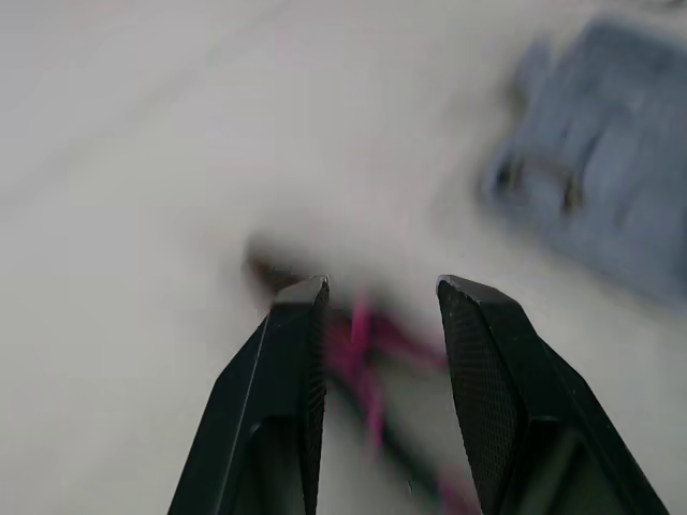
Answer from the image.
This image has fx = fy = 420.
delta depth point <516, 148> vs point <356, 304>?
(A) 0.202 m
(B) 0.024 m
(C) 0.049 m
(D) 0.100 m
C
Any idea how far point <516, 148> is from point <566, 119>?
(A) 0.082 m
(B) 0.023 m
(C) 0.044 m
C
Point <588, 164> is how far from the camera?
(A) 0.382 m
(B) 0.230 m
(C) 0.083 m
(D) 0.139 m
B
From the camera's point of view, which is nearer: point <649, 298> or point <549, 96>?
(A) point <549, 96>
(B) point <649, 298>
B
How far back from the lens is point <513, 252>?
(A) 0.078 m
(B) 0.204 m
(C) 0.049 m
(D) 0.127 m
B
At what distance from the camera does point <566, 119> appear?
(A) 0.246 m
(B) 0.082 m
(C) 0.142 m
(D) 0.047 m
A
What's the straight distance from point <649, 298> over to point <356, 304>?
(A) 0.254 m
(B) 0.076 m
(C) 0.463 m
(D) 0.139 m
D
